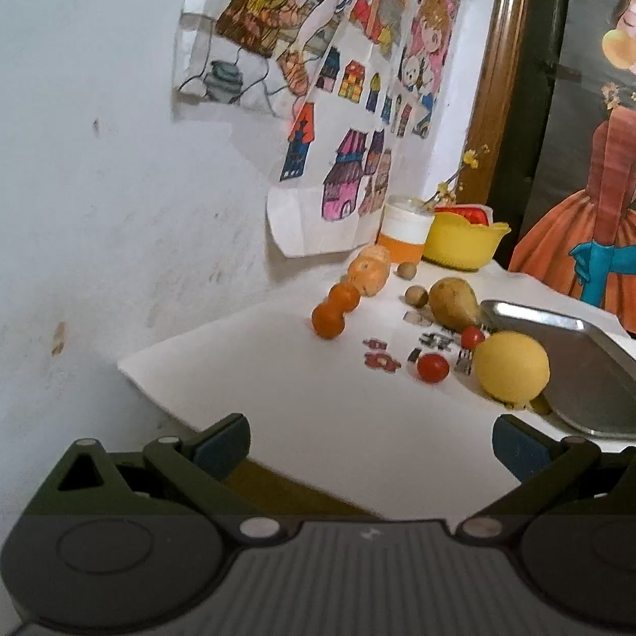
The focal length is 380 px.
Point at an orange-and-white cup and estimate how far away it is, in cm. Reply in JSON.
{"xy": [406, 224], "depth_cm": 58.9}
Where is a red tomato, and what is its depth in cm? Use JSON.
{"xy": [432, 366], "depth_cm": 29.0}
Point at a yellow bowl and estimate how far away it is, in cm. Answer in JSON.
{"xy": [457, 243], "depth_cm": 65.0}
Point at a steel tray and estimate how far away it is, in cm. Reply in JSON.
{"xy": [599, 391], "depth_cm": 34.7}
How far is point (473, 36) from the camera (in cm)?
67.3
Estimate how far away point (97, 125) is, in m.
0.14
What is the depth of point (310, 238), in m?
0.40
